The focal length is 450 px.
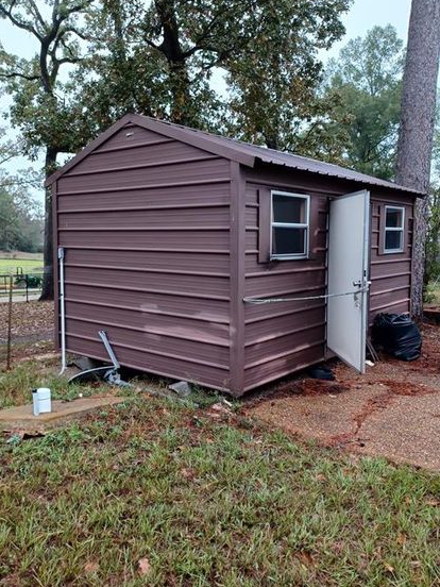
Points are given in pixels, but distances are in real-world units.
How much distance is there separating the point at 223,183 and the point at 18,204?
2761cm

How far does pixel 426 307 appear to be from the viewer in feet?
34.0

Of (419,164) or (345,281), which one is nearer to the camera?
(345,281)

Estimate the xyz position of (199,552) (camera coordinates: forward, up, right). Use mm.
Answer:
(2092, -1181, -95)

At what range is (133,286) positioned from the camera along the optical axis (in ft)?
17.0

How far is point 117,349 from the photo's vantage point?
215 inches

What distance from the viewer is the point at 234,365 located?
4189 mm

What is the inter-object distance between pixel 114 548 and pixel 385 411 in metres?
2.81

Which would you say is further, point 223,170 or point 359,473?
point 223,170

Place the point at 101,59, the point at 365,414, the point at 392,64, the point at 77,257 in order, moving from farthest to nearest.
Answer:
the point at 392,64
the point at 101,59
the point at 77,257
the point at 365,414

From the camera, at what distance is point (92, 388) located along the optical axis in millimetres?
4675

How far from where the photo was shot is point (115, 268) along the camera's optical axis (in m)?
5.38

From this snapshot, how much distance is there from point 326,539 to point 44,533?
4.41 ft

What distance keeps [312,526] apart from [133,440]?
136 centimetres

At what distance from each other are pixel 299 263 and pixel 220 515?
10.2 ft

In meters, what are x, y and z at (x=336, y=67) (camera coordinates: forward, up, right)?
(23.95, 12.31, 6.34)

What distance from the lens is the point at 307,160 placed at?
691cm

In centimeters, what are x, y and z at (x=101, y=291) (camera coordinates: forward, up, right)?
(561, 2, -149)

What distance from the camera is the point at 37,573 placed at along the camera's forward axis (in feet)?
6.33

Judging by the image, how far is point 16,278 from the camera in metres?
17.1

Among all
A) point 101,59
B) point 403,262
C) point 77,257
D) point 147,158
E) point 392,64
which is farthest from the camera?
point 392,64

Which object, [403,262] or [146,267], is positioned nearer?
[146,267]

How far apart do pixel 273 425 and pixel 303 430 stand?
0.79 feet
